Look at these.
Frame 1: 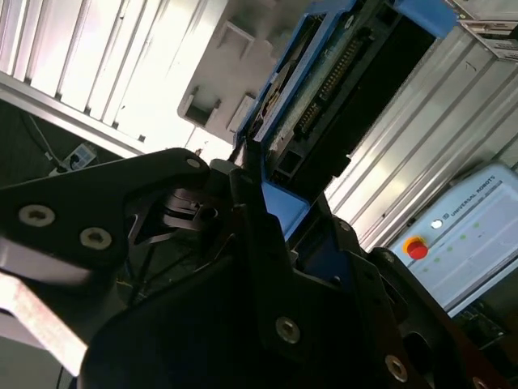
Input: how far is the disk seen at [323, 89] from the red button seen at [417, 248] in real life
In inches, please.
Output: 18.1
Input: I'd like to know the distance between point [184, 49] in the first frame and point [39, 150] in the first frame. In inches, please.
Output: 48.3
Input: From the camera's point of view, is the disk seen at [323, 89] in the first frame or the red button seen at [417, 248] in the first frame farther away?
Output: red button
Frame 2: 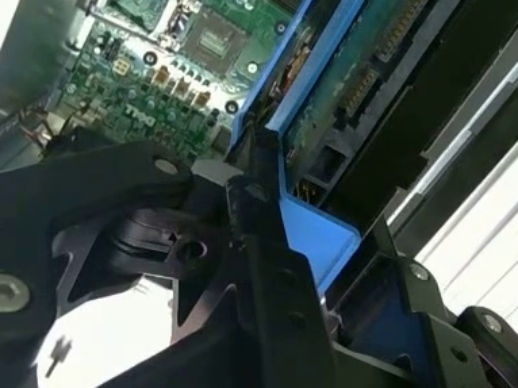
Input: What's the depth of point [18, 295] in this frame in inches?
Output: 2.7
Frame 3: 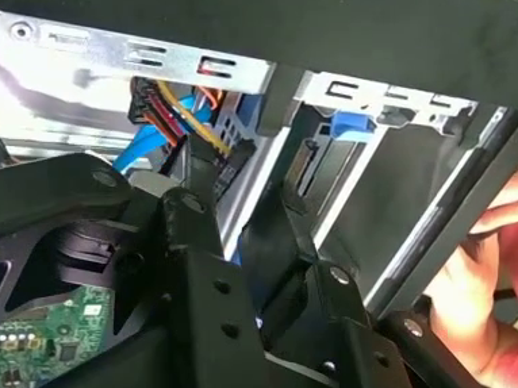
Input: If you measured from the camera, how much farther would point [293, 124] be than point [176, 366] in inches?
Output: 5.6
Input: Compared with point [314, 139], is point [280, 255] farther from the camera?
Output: no
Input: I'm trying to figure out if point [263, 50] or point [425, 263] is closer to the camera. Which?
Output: point [263, 50]
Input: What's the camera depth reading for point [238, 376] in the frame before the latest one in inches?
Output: 3.0
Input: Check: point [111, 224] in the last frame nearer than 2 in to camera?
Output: no
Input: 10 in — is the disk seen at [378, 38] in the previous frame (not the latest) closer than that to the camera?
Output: yes
